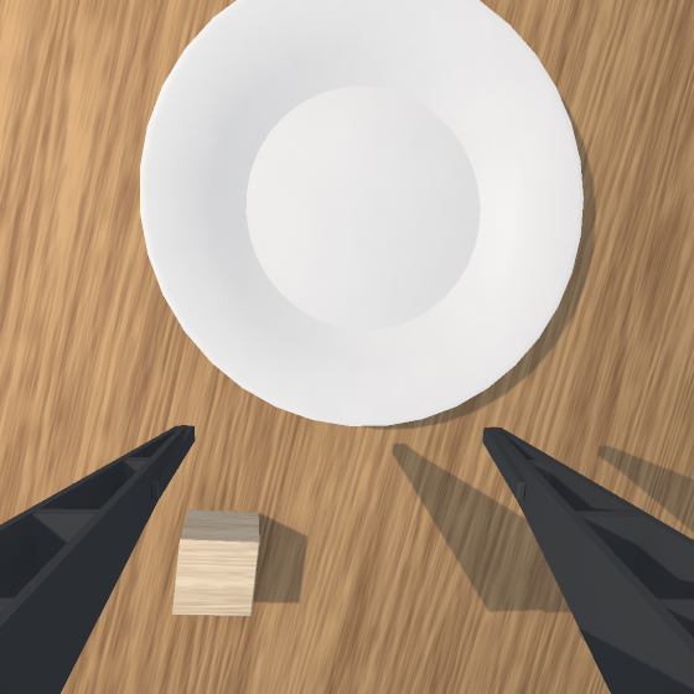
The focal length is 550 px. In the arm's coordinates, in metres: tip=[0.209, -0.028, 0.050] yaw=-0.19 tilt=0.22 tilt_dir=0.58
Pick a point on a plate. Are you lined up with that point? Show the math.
Plate: at (361, 202)
Where the gripper would land: (303, 374)
Error right in the picture ≈ 0.028 m
Error up in the picture ≈ 0.080 m
Picture right, in the arm's axes = (cos(yaw), sin(yaw)) = (cos(-0.19), sin(-0.19)) = (0.982, -0.189)
Picture up, in the arm's axes = (-sin(yaw), cos(yaw)) = (0.189, 0.982)
Move = error right × picture right + error up × picture up = 0.028 × (0.982, -0.189) + 0.080 × (0.189, 0.982) = (0.043, 0.073) m
Goal = tip + move = (0.209, -0.028) + (0.043, 0.073) = (0.252, 0.045) m
Distance to move = √(0.043² + 0.073²) = 0.085 m
Lined up (within 0.02 m)? 0.085 ≥ 0.02, so no
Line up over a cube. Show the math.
Cube: at (217, 563)
Where the gripper would land: (303, 374)
Error right in the picture ≈ -0.038 m
Error up in the picture ≈ -0.078 m
Picture right, in the arm's axes = (cos(yaw), sin(yaw)) = (cos(-0.19), sin(-0.19)) = (0.982, -0.189)
Picture up, in the arm's axes = (-sin(yaw), cos(yaw)) = (0.189, 0.982)
Move = error right × picture right + error up × picture up = -0.038 × (0.982, -0.189) + (-0.078) × (0.189, 0.982) = (-0.052, -0.069) m
Goal = tip + move = (0.209, -0.028) + (-0.052, -0.069) = (0.157, -0.097) m
Distance to move = √((-0.052)² + (-0.069)²) = 0.086 m
Lined up before moving (within 0.02 m)? 0.086 ≥ 0.02, so no
